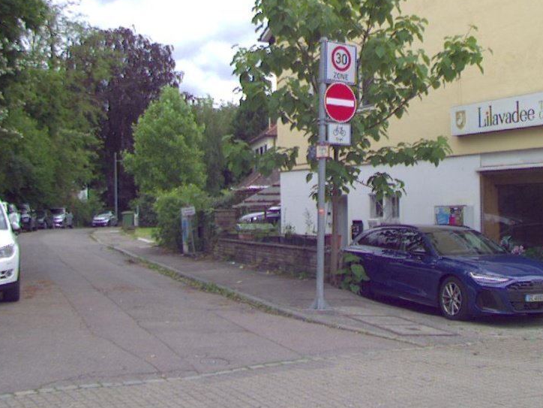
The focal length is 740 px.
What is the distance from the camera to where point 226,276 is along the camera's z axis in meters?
15.1

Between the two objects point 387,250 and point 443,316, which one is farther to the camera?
point 387,250

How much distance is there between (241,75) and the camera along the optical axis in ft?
49.8

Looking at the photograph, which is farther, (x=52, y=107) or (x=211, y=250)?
(x=52, y=107)

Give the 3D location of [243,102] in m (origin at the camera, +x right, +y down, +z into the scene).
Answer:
(-0.54, -1.87, 14.33)

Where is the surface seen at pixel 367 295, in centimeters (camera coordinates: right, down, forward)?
(181, 165, 1401)

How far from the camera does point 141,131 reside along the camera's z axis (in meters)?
44.9

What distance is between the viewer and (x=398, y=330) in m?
9.51

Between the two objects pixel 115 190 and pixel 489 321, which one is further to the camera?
pixel 115 190

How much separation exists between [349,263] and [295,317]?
155 inches

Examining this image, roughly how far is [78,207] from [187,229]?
49818 mm

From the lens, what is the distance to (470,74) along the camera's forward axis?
15.7m

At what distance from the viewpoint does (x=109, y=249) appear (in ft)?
81.6

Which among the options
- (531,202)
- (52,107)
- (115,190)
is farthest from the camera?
(115,190)

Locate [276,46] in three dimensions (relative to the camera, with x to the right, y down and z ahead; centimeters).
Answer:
(8, -259, 1279)

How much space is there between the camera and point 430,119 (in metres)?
16.8

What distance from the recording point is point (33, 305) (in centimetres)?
1104

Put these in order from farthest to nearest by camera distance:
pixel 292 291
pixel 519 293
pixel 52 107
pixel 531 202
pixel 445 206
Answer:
pixel 52 107, pixel 531 202, pixel 445 206, pixel 292 291, pixel 519 293

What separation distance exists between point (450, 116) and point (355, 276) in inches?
182

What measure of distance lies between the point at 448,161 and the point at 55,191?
4597cm

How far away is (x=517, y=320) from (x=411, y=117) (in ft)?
22.8

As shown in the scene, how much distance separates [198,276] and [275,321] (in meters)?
5.44

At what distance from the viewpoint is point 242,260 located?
60.0 feet
